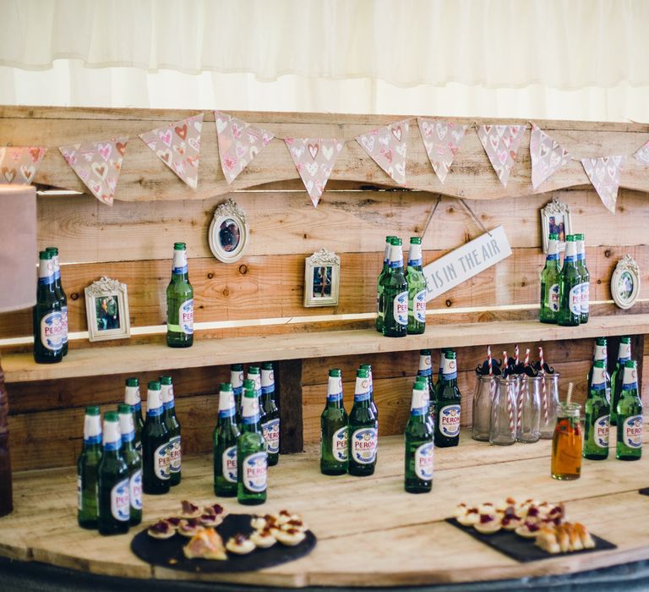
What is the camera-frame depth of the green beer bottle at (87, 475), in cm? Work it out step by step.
Edges: (91, 405), (85, 528)
True size across the view ≈ 28.4 cm
Size in pixels = sqrt((91 - 85)^2 + (528 - 405)^2) = 123 px
Focal length ≈ 890 px
Distance = focal length * true size / size in pixels = 890 * 28.4 / 123 = 205.5 cm
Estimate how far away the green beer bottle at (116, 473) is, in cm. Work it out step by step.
Edges: (114, 411), (113, 535)
True size across the view ≈ 27.8 cm
Size in pixels = sqrt((114 - 113)^2 + (535 - 411)^2) = 124 px
Distance = focal length * true size / size in pixels = 890 * 27.8 / 124 = 199.5 cm
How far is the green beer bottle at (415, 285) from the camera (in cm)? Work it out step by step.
Edges: (415, 236), (418, 334)
True size across the view ≈ 29.5 cm
Size in pixels = sqrt((418 - 415)^2 + (334 - 236)^2) = 98 px
Distance = focal length * true size / size in pixels = 890 * 29.5 / 98 = 267.9 cm
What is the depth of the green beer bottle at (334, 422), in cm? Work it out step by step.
Edges: (334, 368), (334, 475)
True size across the view ≈ 29.5 cm
Size in pixels = 475 - 368 = 107 px
Distance = focal length * true size / size in pixels = 890 * 29.5 / 107 = 245.4 cm
